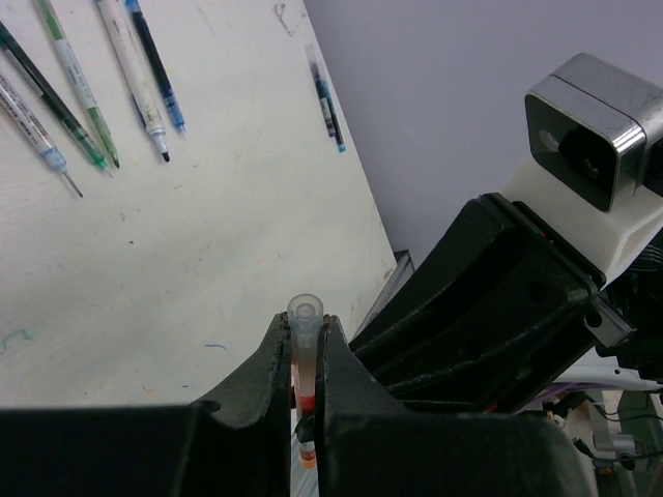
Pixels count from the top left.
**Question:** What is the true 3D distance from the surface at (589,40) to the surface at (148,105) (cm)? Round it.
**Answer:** Approx. 58 cm.

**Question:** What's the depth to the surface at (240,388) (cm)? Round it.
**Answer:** Approx. 8 cm.

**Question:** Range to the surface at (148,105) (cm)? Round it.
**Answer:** Approx. 33 cm.

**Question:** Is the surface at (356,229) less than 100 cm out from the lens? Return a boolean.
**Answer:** True

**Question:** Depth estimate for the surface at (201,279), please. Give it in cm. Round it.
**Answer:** Approx. 36 cm.

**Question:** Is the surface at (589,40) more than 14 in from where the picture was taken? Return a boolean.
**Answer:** True

